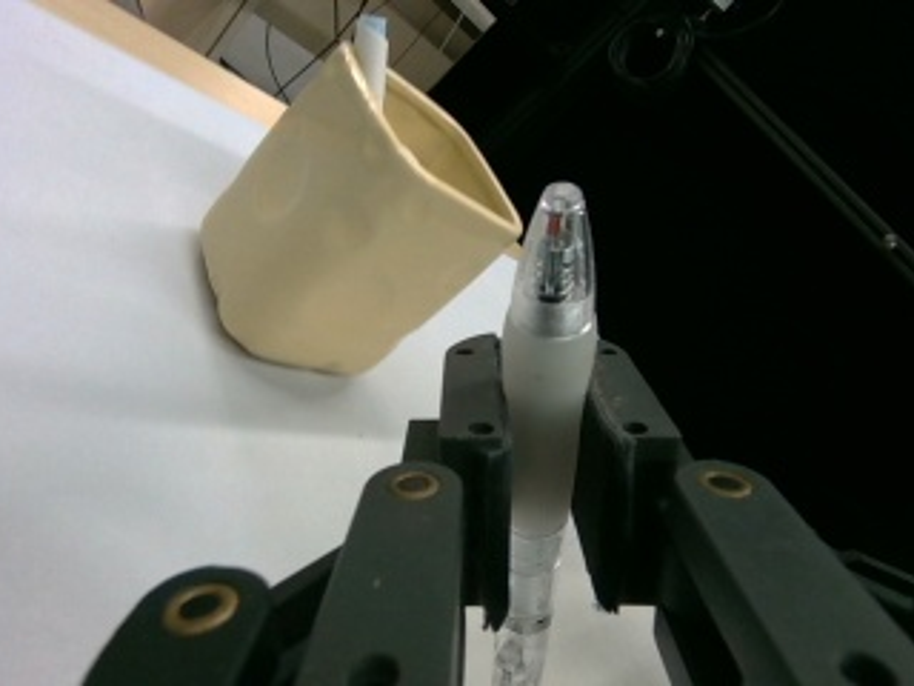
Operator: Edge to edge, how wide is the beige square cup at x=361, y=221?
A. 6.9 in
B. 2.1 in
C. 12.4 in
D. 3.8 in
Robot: D
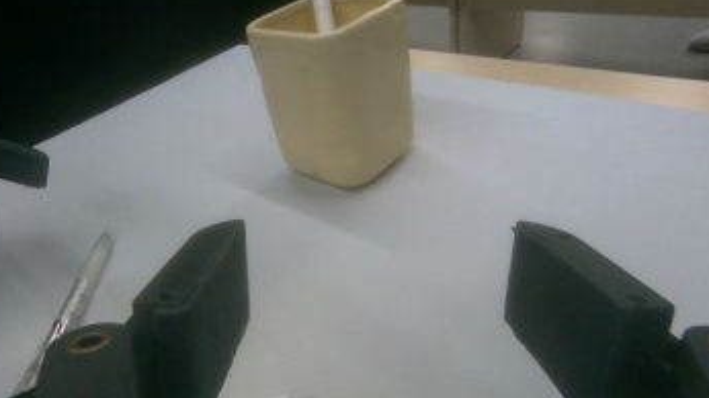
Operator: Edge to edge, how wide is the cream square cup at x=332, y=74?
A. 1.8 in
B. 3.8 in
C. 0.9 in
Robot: B
